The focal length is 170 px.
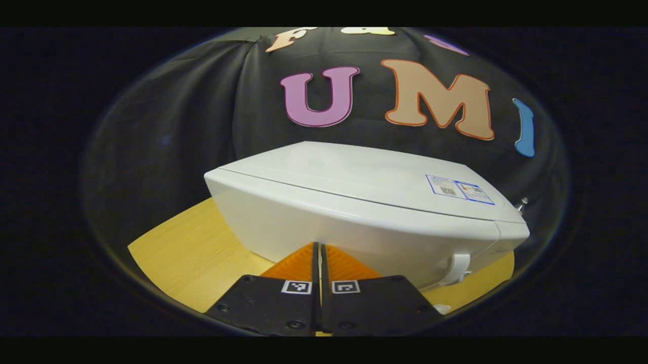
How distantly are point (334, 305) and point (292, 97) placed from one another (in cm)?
63.2

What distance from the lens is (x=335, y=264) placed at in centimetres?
10.4

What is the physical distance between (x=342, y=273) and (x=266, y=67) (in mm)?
814

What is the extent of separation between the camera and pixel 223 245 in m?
0.328

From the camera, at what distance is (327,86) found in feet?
1.405

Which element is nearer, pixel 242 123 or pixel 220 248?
pixel 220 248

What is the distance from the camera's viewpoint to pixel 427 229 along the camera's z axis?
0.093 meters

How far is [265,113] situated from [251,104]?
0.107 m

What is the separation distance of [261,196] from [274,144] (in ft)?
1.859

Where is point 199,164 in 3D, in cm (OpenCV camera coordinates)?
(-58.3, -10.7, 59.0)

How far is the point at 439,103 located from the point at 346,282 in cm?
49.6

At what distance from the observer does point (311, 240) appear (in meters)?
0.148

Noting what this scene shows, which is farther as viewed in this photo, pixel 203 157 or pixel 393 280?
pixel 203 157

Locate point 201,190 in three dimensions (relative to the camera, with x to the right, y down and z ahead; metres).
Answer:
(-0.608, 0.035, 0.637)

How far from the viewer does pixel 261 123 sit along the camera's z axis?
62.1 cm

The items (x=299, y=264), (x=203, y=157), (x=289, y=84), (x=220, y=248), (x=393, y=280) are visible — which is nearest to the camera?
(x=393, y=280)

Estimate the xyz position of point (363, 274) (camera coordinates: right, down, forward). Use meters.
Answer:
(0.026, 0.067, 0.089)

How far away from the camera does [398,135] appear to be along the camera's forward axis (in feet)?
1.318

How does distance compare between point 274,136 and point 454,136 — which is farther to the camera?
point 274,136

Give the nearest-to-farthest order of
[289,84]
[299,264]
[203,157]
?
[299,264] < [289,84] < [203,157]

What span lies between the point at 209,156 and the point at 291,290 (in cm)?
80.4

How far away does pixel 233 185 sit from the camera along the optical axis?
0.156 meters

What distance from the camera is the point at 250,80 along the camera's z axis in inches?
21.55
